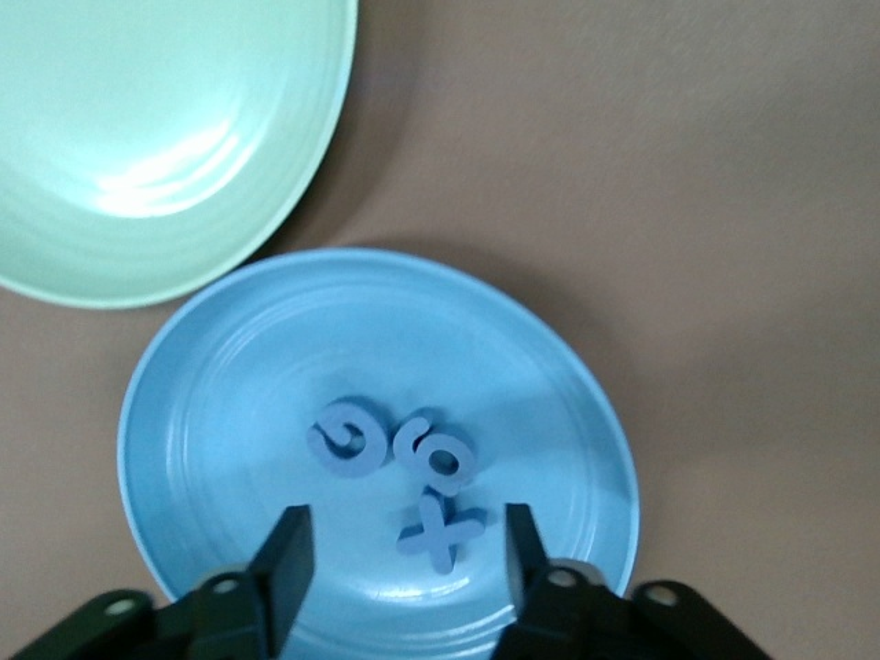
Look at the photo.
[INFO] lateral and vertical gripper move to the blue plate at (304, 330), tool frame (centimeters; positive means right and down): -4.1, -5.5
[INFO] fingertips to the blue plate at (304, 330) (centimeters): 8.3
